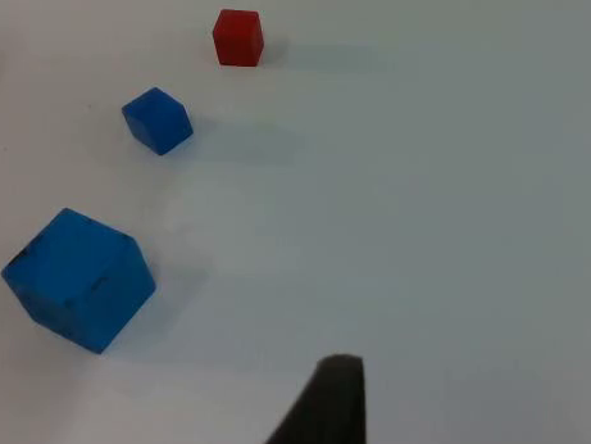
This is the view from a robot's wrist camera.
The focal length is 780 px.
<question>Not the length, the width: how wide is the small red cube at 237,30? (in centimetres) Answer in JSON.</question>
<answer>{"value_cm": 3.6}</answer>
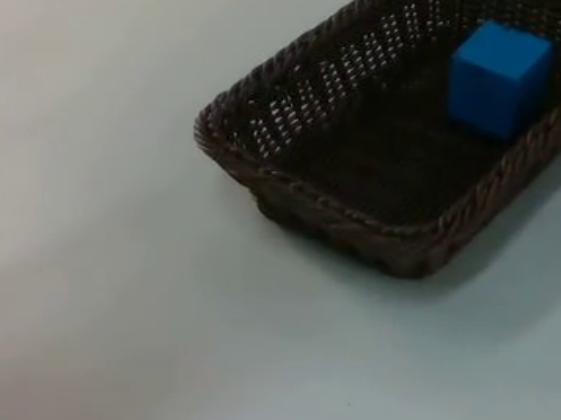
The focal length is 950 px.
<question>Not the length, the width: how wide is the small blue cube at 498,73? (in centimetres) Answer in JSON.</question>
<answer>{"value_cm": 6.9}</answer>
